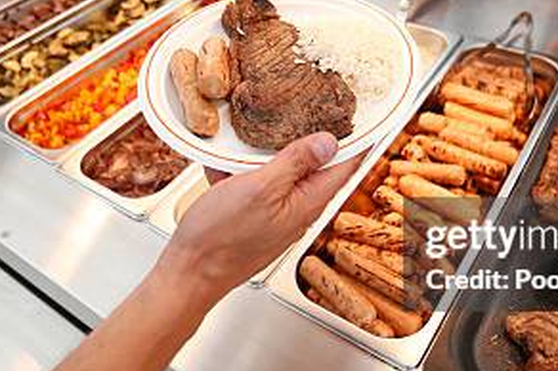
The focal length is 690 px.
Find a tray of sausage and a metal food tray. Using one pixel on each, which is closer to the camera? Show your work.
Tray of sausage: pixel (419, 201), depth ~ 78.7 cm
Metal food tray: pixel (419, 339), depth ~ 65.9 cm
Depths: 65.9 < 78.7
Answer: metal food tray
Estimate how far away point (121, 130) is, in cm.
95.7
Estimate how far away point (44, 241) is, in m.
0.794
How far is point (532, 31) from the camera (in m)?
1.003
